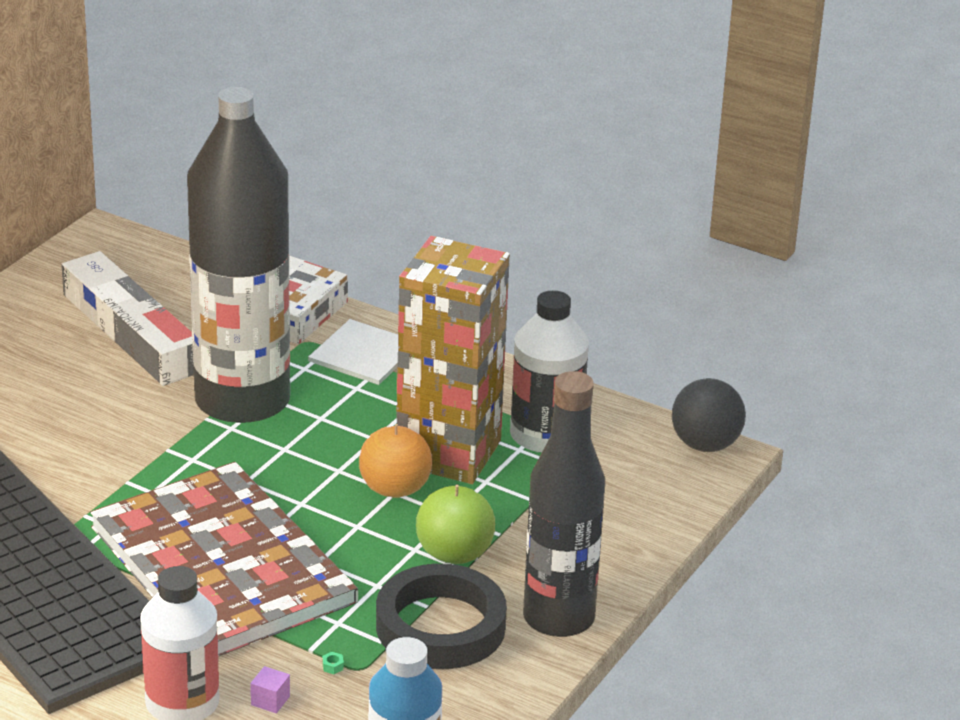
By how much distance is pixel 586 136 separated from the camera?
4.59 m

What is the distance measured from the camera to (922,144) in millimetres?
4604

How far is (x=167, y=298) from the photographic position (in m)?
2.49

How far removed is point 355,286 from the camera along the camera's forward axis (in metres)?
4.14

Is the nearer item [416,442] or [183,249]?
[416,442]

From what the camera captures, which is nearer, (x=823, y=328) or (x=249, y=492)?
(x=249, y=492)

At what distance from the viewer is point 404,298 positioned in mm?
2168

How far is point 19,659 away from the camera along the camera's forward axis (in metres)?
2.02

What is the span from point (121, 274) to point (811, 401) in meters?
1.69

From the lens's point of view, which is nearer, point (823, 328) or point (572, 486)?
point (572, 486)

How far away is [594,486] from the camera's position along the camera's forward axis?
2.01 m

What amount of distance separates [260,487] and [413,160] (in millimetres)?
2306

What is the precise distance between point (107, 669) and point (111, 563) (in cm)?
13.5

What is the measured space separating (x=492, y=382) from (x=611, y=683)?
3.913 feet

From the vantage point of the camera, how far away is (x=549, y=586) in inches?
80.96

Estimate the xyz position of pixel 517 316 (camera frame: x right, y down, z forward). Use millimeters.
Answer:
(60, -69, 4079)

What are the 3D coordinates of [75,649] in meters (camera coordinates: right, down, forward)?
(-0.321, 0.229, 2.023)
